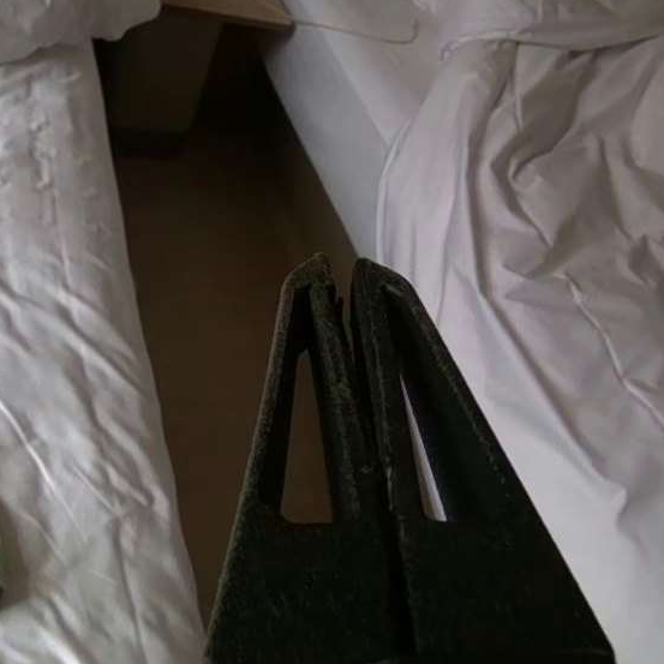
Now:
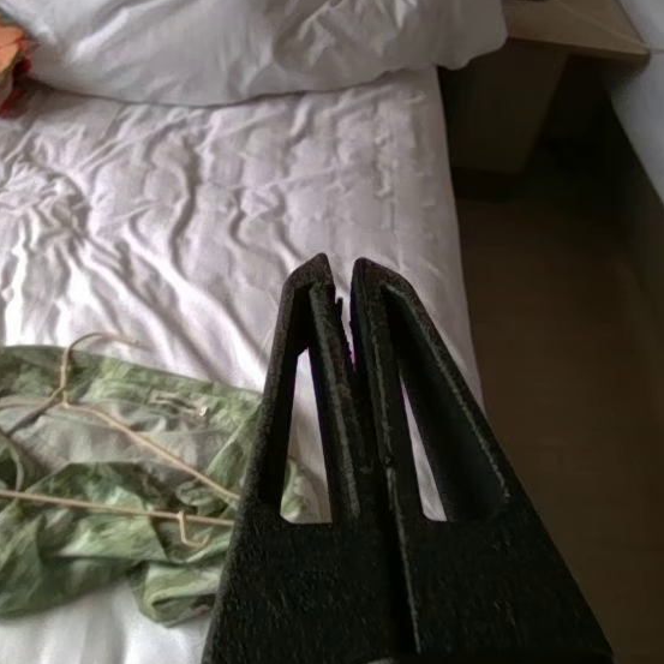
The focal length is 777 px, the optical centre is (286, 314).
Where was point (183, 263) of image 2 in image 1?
out of view
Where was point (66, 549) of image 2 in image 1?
out of view
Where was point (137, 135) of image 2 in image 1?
out of view
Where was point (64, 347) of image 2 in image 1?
out of view
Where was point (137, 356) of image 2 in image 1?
out of view
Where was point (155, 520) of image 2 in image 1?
out of view
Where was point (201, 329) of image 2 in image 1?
out of view
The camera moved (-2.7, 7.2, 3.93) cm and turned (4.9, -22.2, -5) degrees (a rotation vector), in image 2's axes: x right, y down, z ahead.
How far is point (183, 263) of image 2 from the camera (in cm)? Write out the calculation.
In image 1: out of view, so can't triangulate
Depth by eye ~ 90.0 cm
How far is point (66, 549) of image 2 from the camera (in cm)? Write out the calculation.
In image 1: out of view, so can't triangulate
Depth by eye ~ 61.5 cm
